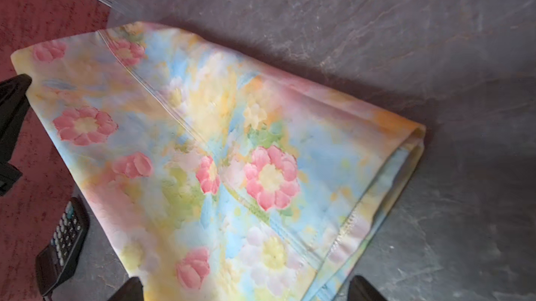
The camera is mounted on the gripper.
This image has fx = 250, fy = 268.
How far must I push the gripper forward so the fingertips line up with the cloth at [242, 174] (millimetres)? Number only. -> 117
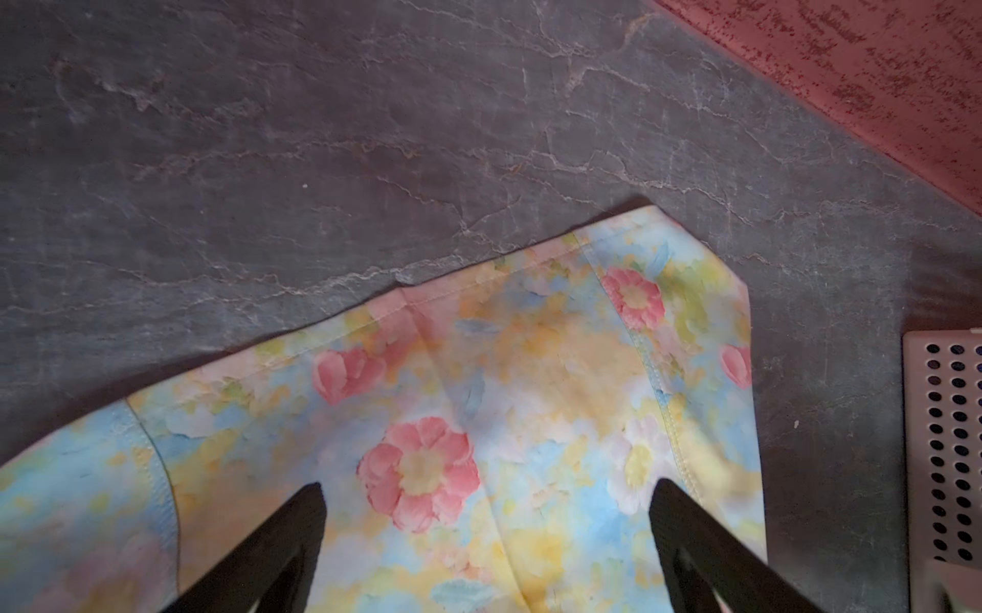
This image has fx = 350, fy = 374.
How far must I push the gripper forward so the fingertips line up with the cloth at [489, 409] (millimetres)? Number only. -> 73
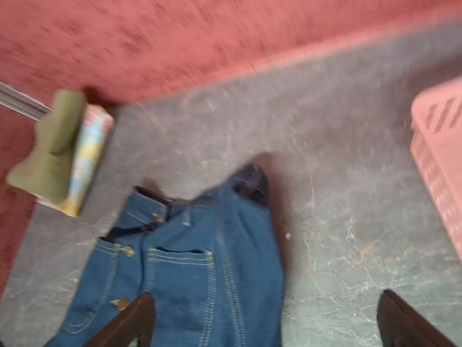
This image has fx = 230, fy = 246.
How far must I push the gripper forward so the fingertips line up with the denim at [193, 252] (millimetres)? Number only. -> 178
